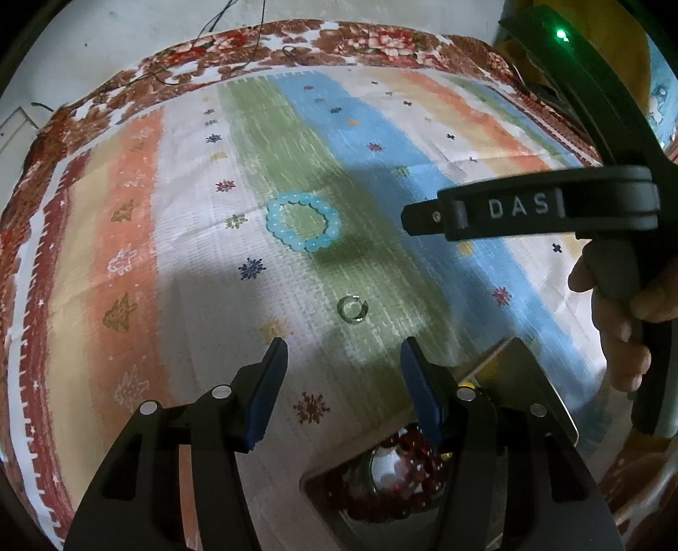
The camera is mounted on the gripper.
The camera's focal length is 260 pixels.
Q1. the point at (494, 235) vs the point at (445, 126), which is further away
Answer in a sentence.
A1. Between the point at (494, 235) and the point at (445, 126), the object deeper in the scene is the point at (445, 126).

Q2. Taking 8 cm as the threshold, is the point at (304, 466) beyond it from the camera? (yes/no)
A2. yes

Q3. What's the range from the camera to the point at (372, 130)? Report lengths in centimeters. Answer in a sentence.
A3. From where the picture was taken, the point at (372, 130) is about 32.4 cm away.

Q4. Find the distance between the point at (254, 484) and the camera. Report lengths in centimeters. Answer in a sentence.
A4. The camera is separated from the point at (254, 484) by 12.4 cm.

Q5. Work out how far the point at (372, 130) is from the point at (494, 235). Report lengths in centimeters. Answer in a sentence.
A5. The point at (372, 130) and the point at (494, 235) are 31.8 cm apart.

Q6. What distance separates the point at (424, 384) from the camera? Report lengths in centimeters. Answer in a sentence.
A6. The point at (424, 384) appears at a camera distance of 8.5 cm.

